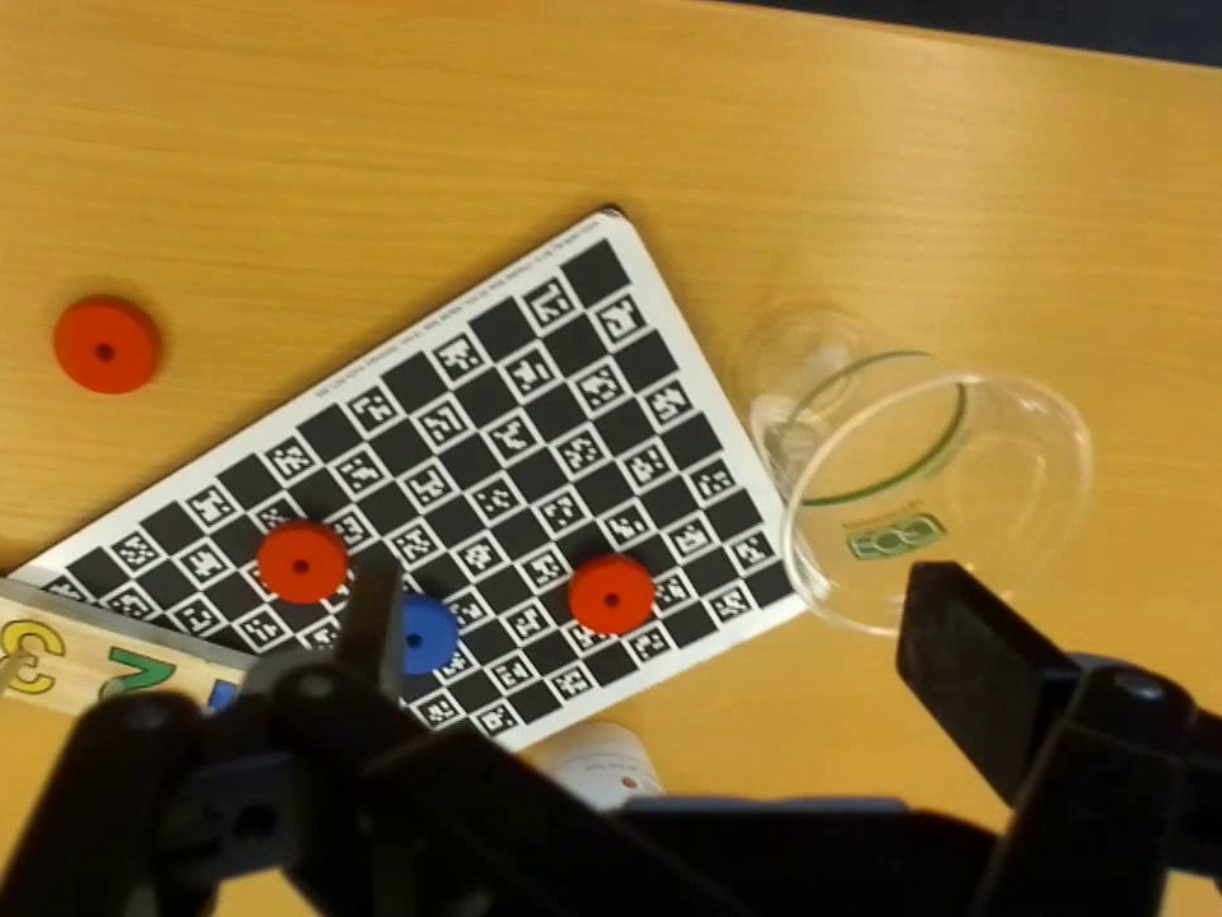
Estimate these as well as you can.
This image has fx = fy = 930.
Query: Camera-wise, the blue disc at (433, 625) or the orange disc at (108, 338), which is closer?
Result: The orange disc.
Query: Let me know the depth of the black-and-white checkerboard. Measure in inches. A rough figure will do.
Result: Roughly 15 in.
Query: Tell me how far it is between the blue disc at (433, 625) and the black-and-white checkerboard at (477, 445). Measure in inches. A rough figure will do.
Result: Roughly 3 in.
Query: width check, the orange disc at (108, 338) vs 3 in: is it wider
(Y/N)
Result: N.
